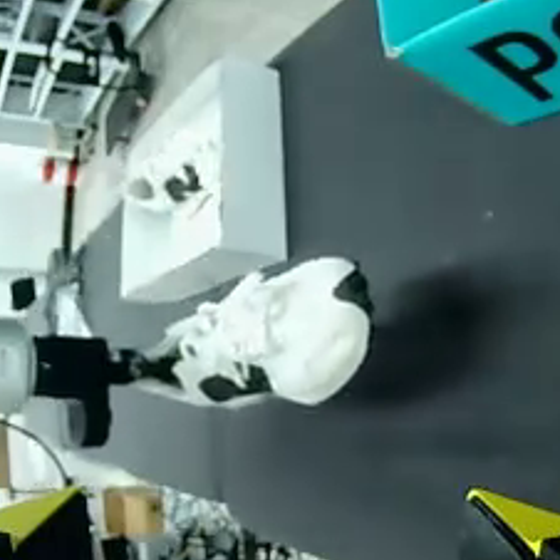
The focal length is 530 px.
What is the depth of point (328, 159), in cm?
62.0
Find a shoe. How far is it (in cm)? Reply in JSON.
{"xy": [288, 335], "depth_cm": 40.1}
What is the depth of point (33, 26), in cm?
376.6
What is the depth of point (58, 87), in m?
4.890
